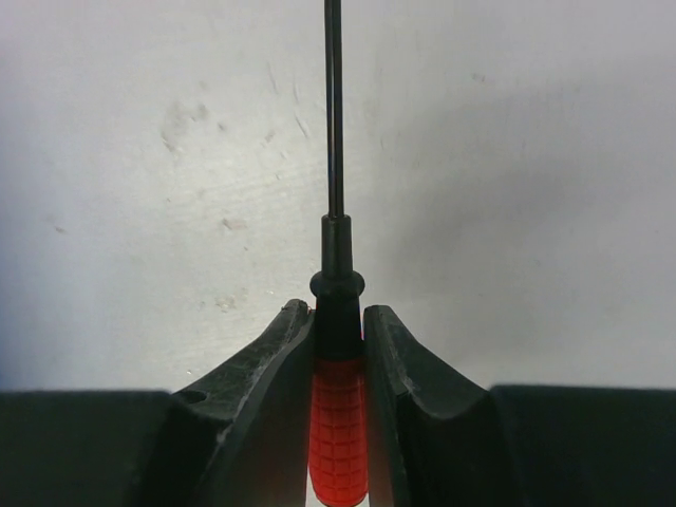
(1) Estimate how far from the lens the surface at (263, 248) is. Write numbers in words.
Solution: twenty-four centimetres
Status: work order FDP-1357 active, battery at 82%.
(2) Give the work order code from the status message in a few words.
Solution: Work order FDP-1357
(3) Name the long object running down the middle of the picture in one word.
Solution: Screwdriver
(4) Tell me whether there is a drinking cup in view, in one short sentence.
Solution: No, there is no drinking cup in view.
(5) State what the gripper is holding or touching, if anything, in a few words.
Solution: A red-and-black screwdriver
(6) How much further from the lens than the screwdriver located at (338, 443) is the surface at (657, 340)? Write numbers in words.
Solution: ten centimetres
(7) For the surface at (498, 132) and the surface at (63, 316), whose distance to the camera is larger?
Solution: the surface at (63, 316)
